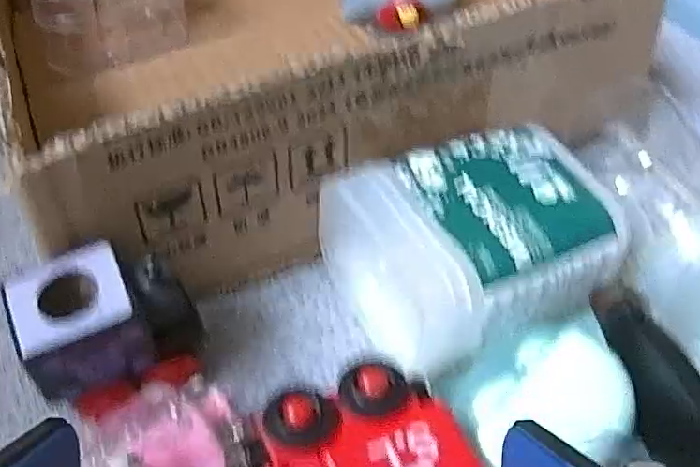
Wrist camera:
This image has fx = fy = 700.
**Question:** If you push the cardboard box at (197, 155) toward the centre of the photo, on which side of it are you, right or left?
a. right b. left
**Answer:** b. left

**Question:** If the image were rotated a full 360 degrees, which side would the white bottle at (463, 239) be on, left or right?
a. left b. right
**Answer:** b. right

